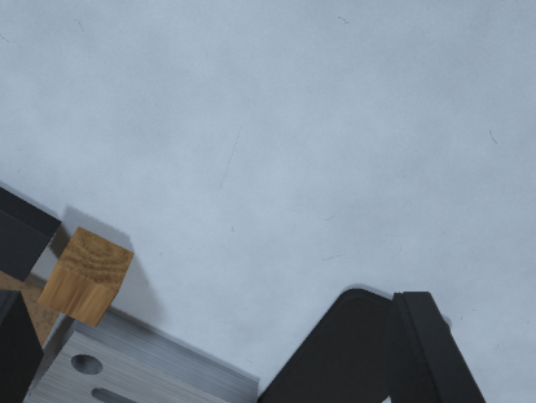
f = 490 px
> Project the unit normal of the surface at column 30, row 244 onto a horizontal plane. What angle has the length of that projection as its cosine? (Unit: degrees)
90
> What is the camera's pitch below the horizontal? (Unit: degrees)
57
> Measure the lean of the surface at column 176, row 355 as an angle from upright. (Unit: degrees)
0
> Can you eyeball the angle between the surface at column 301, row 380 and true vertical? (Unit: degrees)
90
